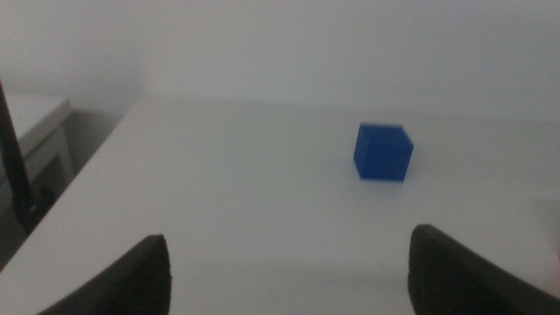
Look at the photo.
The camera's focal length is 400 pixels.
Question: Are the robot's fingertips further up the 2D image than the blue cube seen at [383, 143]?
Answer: No.

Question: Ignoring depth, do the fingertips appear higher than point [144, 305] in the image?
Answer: Yes.

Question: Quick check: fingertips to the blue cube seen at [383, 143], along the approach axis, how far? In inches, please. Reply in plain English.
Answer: The blue cube seen at [383, 143] lies ahead of the gripper tips, along the gripper axis, by 12.1 inches.

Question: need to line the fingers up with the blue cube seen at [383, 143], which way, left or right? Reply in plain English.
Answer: The blue cube seen at [383, 143] is positioned to the gripper's right.

